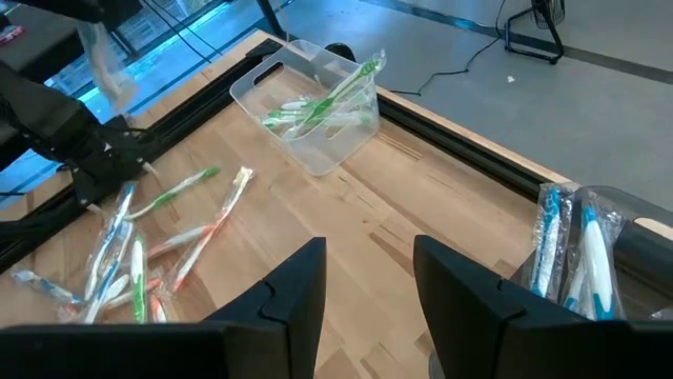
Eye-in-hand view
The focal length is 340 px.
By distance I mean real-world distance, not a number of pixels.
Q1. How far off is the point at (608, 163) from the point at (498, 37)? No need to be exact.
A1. 3 feet.

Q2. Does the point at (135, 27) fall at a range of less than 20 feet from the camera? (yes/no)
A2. Yes.

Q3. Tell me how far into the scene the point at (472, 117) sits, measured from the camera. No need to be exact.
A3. 5 feet.

